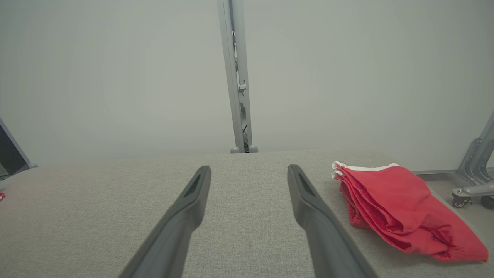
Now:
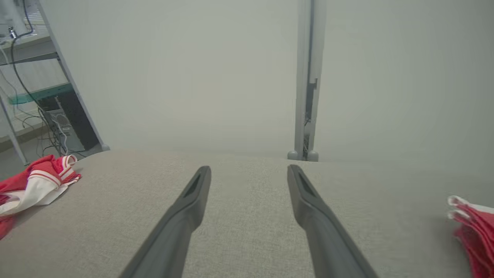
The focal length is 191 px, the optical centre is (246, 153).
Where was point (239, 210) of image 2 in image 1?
[172, 200]
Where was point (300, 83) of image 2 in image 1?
[231, 85]
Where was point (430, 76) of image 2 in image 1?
[333, 74]
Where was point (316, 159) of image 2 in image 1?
[256, 151]
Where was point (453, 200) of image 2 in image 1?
[335, 165]
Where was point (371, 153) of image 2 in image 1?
[299, 142]
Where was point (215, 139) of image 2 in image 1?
[158, 145]
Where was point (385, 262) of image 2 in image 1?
[287, 217]
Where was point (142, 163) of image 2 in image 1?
[74, 174]
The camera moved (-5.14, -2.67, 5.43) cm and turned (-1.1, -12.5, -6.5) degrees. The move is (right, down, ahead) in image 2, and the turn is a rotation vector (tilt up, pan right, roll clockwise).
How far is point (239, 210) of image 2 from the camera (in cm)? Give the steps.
In image 1: (172, 200)
Lens distortion: small
Corrected for the turn = (172, 200) rotated by (1.1, 12.5, 6.5) degrees = (213, 188)
Shift in x = 213 − 239 = -26 px
Pixels from centre = 213 − 246 = -33 px
Depth = (focal length × move right − pixels from centre × move ahead) / shift = (191 × (-5.14) − (-33) × 5.43) / (-26) = (-981.74 − (-179.19)) / (-26) = -802.55 / (-26) = 30.9 cm
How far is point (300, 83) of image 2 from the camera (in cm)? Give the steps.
In image 1: (231, 85)
Lens distortion: small
Corrected for the turn = (231, 85) rotated by (1.1, 12.5, 6.5) degrees = (281, 81)
Shift in x = 281 − 300 = -19 px
Pixels from centre = 281 − 246 = 35 px
Depth = (focal length × move right − pixels from centre × move ahead) / shift = (191 × (-5.14) − 35 × 5.43) / (-19) = (-981.74 − 190.05) / (-19) = -1171.79 / (-19) = 61.7 cm
